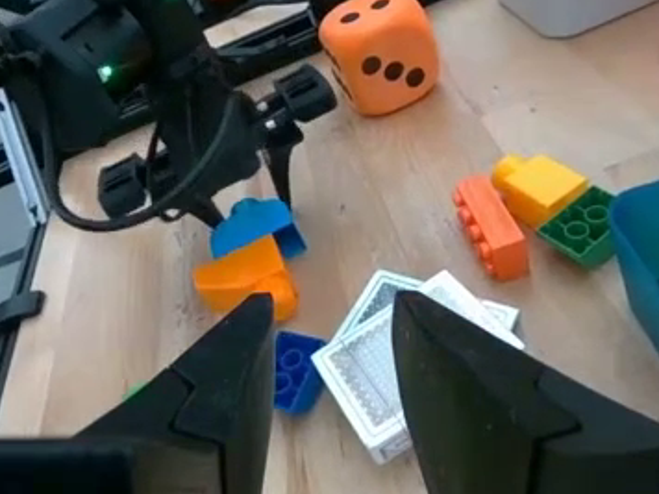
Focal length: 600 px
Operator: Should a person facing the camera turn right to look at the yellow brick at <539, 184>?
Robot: no
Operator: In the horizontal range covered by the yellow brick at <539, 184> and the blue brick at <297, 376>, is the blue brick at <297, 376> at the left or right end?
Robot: left
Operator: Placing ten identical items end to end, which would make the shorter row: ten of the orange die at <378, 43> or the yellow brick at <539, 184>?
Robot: the yellow brick
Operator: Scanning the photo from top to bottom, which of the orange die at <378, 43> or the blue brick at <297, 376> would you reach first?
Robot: the orange die
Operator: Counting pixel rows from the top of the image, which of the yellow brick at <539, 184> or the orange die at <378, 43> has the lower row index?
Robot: the orange die
